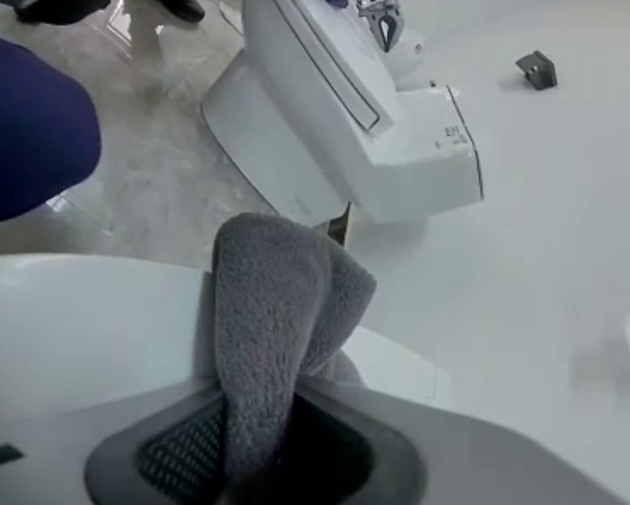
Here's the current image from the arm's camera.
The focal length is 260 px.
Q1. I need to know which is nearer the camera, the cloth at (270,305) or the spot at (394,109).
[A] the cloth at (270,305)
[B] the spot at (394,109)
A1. A

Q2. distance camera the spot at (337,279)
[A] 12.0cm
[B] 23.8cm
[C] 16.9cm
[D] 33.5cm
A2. A

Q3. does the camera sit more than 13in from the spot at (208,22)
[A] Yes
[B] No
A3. A

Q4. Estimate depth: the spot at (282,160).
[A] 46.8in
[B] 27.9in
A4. B

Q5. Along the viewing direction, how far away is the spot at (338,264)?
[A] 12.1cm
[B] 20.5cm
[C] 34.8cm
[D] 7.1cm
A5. A

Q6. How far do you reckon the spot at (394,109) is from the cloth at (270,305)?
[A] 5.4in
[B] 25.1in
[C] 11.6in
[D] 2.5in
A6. B

